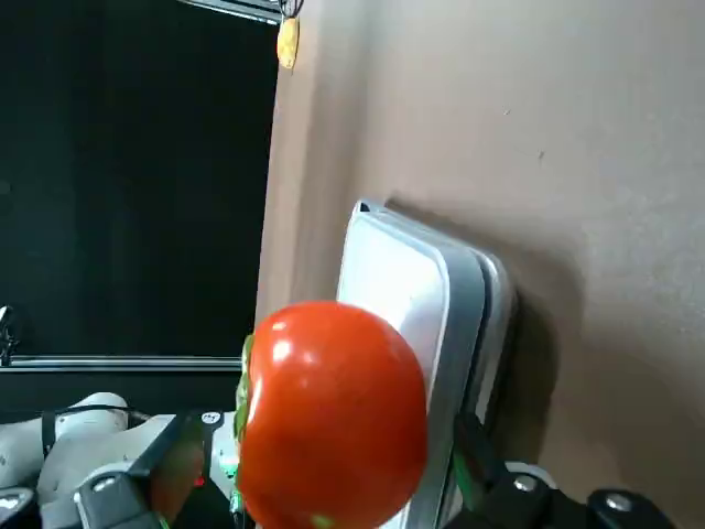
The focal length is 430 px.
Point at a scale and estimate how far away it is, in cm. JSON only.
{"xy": [442, 291], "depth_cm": 15.3}
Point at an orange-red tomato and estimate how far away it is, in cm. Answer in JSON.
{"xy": [334, 446], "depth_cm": 12.5}
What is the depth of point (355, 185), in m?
0.40
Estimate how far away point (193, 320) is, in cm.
136.5
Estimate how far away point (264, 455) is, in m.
0.12
